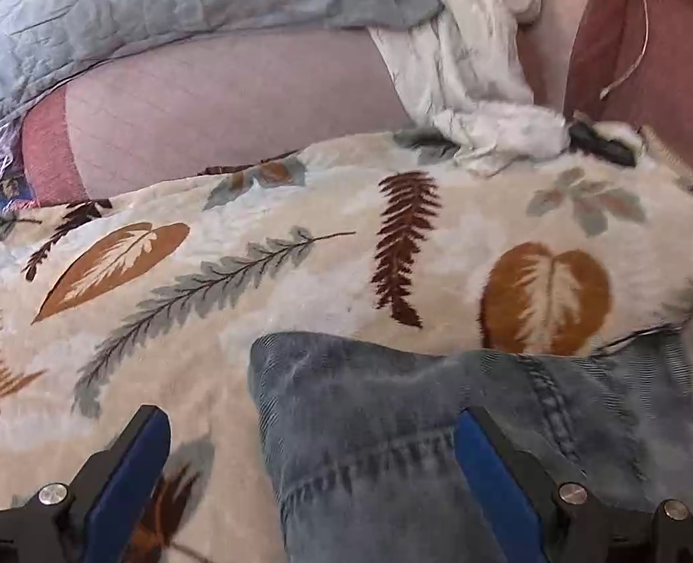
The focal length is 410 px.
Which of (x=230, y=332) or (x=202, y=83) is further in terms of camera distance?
(x=202, y=83)

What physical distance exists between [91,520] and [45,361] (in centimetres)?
27.5

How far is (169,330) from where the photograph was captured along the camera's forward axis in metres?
0.278

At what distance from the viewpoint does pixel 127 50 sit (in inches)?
15.27

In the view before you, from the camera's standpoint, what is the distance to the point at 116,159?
1.388 ft

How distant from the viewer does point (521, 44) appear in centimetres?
58.4

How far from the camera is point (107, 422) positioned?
0.218 metres

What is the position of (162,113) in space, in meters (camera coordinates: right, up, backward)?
(-0.215, 0.205, -0.421)

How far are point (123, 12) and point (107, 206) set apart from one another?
242mm

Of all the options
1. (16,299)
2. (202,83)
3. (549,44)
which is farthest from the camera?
(549,44)

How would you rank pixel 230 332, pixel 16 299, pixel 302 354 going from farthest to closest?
pixel 16 299 → pixel 230 332 → pixel 302 354

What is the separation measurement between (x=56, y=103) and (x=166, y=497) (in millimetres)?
487

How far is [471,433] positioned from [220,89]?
18.31 inches

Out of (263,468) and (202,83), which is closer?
(263,468)

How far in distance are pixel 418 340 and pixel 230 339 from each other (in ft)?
0.419

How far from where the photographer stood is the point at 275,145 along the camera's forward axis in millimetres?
476

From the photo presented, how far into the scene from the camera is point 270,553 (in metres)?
0.163

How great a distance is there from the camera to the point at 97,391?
236 millimetres

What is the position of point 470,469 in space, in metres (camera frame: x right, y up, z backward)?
(0.036, -0.052, -0.102)

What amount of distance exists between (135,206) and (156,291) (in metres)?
0.173

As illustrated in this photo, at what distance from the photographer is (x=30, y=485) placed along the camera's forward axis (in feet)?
0.578

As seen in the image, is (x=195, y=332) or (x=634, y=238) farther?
(x=634, y=238)

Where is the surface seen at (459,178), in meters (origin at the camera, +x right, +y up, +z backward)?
(0.125, 0.113, -0.429)
